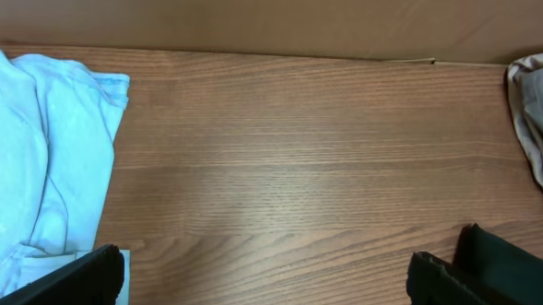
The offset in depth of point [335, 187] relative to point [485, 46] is -6.5 cm.
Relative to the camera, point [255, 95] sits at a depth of 42.5 cm.
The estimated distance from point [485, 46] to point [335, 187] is 34.0 cm.
